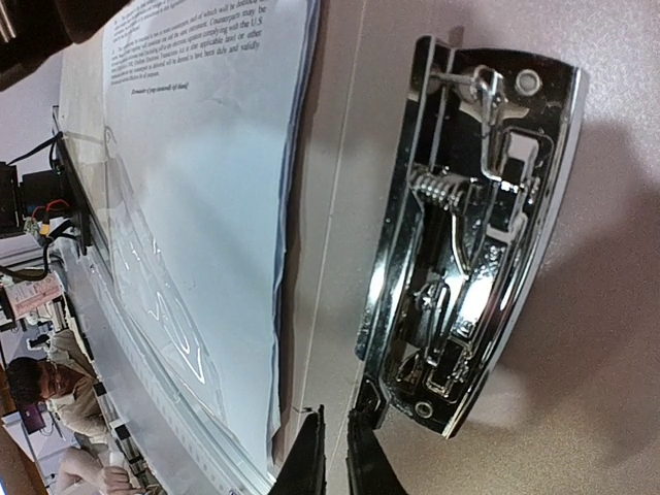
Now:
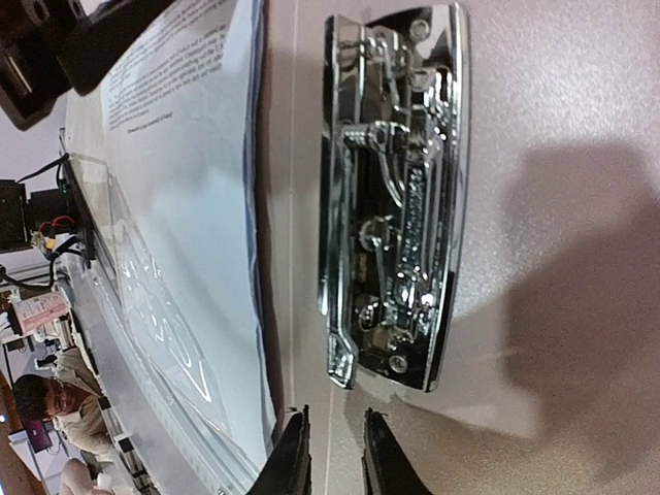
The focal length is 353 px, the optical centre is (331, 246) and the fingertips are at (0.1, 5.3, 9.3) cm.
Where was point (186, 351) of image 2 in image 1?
[184, 336]
